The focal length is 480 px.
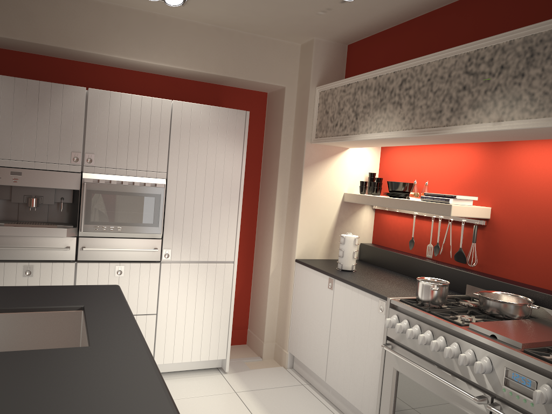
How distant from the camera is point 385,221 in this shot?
452 centimetres

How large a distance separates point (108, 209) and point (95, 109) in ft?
2.46

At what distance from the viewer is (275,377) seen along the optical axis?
4161 mm

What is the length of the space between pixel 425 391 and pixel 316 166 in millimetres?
2189

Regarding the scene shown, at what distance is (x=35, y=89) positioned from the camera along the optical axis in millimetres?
3363

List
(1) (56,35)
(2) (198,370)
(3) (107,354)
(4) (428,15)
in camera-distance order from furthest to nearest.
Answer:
(2) (198,370) → (1) (56,35) → (4) (428,15) → (3) (107,354)

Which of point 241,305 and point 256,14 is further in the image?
point 241,305

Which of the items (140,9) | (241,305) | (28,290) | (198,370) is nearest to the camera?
(28,290)

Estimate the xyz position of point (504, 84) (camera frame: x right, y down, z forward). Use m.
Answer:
(1.18, -0.62, 2.47)

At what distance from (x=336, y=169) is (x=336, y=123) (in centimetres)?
60

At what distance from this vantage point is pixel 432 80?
2959 millimetres

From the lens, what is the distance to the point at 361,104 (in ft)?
12.0

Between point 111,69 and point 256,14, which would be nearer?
point 256,14

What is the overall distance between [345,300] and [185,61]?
2.38 metres

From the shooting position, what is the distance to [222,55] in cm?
420

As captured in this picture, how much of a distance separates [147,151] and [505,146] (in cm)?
263

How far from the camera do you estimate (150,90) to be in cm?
439

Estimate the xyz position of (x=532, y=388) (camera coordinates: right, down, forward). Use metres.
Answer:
(1.16, 0.84, 2.16)

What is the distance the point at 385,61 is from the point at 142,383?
3.19 metres

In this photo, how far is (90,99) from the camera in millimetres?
3512

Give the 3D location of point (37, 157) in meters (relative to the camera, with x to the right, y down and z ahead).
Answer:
(-1.70, -0.33, 3.40)

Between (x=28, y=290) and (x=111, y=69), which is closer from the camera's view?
(x=28, y=290)

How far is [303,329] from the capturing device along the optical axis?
4.15 m
